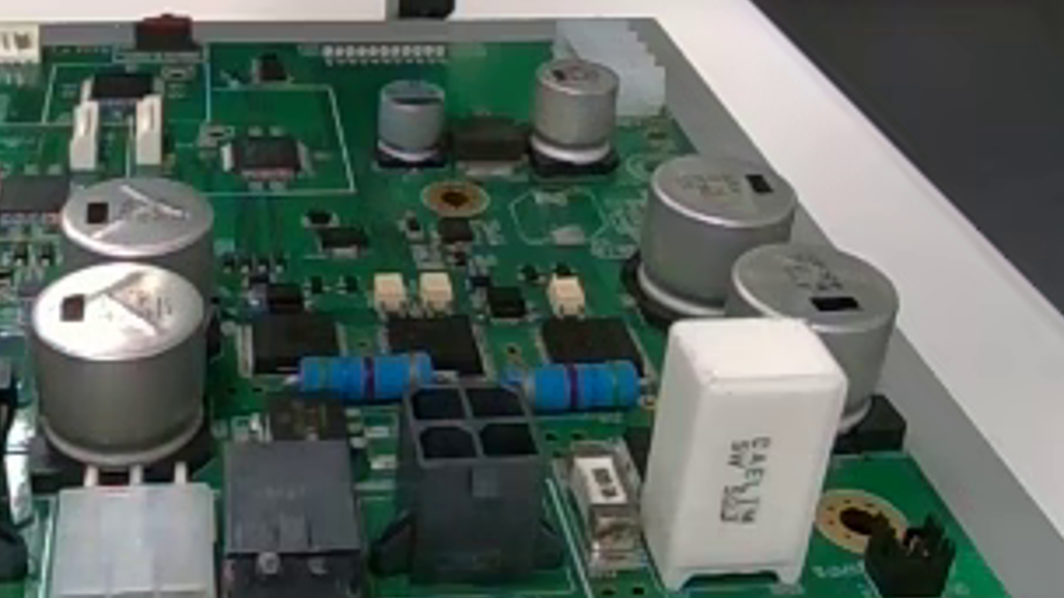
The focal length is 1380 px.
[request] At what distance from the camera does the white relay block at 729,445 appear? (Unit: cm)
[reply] It's about 12.4 cm away.
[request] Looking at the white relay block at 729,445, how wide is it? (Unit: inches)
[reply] That'd be about 0.6 in.
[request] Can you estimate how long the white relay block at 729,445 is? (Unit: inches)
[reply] I'd say 1.0 in.
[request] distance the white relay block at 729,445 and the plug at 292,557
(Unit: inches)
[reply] roughly 1.6 in
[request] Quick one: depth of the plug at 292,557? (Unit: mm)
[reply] Approximately 117 mm.
